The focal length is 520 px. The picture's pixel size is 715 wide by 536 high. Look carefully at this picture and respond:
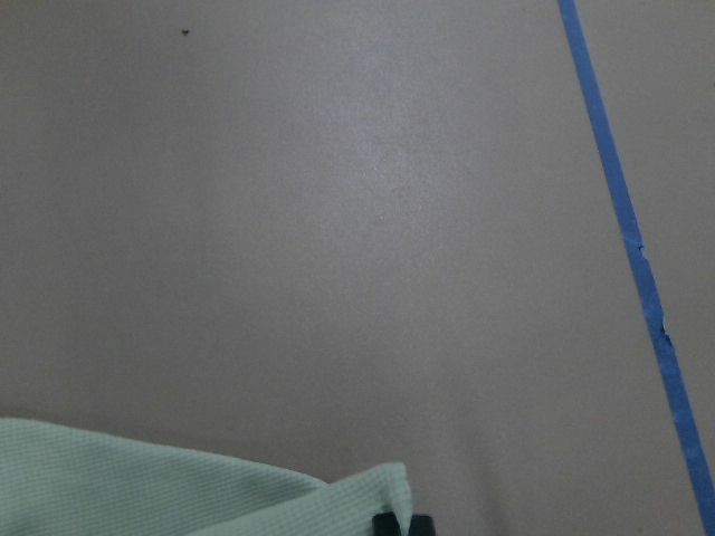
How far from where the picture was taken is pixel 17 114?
256mm

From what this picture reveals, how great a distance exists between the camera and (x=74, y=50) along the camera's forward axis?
10.58 inches

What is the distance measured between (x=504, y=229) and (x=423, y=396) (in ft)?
0.30

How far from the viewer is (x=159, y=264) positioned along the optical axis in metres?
0.24

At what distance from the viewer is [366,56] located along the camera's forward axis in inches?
11.02

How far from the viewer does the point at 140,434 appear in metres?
0.22

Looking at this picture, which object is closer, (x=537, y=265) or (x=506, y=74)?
(x=537, y=265)

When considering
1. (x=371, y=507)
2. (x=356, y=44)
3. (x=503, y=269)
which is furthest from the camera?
(x=356, y=44)

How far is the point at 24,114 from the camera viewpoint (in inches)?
10.09

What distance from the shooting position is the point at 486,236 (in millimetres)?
256

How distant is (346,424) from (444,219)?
0.356ft

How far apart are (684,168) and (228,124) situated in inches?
9.47

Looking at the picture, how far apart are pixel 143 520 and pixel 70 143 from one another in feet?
0.58

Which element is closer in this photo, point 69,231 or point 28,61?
point 69,231

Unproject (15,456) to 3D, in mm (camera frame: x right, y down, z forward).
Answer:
(-139, 77, 207)

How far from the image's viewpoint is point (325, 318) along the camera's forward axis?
23.8cm

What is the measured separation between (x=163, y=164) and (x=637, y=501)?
268 mm

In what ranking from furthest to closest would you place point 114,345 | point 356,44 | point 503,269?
point 356,44 → point 503,269 → point 114,345

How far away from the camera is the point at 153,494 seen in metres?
0.21

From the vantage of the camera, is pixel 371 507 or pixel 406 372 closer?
pixel 371 507

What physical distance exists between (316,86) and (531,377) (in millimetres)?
182

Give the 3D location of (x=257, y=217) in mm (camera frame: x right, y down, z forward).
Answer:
(-49, -24, 250)

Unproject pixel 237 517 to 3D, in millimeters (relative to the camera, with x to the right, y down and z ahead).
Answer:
(-49, 101, 208)
